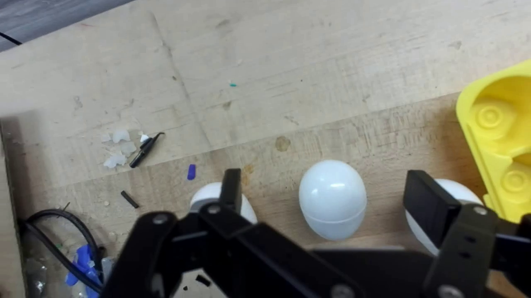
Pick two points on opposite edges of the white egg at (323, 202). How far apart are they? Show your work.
Real span ≈ 4.3 cm
Endpoints: (300, 209), (365, 190)
Span in pixels = sqrt((365 - 300)^2 + (209 - 190)^2) = 68 px
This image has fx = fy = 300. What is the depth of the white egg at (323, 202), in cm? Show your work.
Distance from the camera = focal length * real span / span in pixels = 300 * 4.3 / 68 = 19.0 cm
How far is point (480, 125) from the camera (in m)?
0.204
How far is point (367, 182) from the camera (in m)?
0.231
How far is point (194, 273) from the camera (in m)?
0.272
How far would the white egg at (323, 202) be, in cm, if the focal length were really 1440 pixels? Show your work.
Distance from the camera = focal length * real span / span in pixels = 1440 * 4.3 / 68 = 91.1 cm
